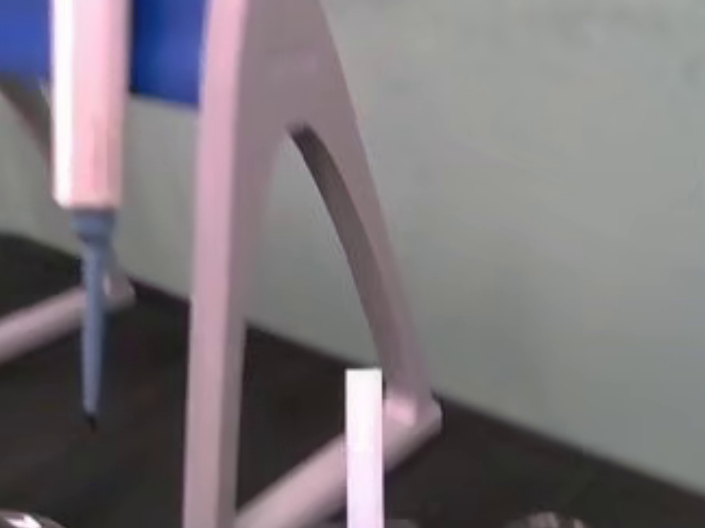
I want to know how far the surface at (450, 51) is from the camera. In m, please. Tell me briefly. That's 0.725 metres.
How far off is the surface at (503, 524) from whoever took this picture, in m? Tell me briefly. 0.409 metres from the camera.
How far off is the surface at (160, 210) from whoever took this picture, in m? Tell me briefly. Maybe 1.121 metres.
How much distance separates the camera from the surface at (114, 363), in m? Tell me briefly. Around 0.564 metres.
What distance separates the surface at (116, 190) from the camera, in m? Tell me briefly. The camera is 0.370 metres from the surface at (116, 190).
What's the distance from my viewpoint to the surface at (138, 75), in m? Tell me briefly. It's about 0.367 metres away.
